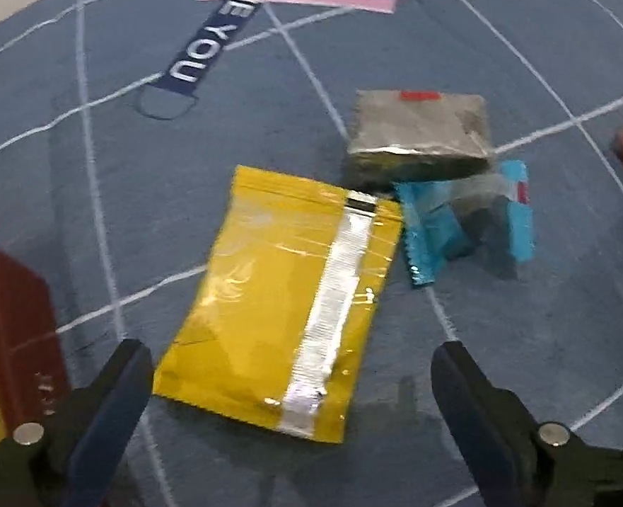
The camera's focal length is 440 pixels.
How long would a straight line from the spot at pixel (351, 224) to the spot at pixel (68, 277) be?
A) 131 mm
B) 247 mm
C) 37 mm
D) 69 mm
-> A)
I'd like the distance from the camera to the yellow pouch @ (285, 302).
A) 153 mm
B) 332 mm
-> A)
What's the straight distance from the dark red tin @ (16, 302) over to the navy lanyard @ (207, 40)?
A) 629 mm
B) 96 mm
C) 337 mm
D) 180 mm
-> D)
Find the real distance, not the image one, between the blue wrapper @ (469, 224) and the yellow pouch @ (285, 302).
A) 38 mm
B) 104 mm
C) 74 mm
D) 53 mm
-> C)
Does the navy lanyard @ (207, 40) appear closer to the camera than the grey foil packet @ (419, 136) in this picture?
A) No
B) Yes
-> A)
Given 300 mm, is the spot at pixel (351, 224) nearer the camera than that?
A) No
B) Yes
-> B)
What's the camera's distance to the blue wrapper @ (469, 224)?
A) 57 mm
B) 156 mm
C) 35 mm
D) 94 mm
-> B)
